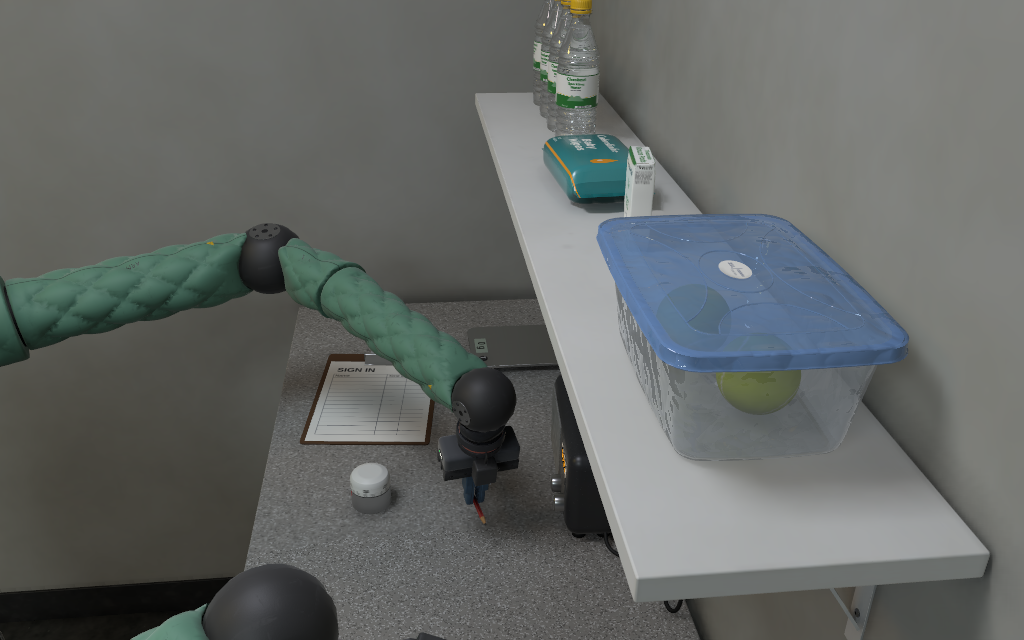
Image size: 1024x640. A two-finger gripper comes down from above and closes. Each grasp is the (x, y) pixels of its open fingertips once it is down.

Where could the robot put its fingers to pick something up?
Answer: [[344, 491], [396, 486]]

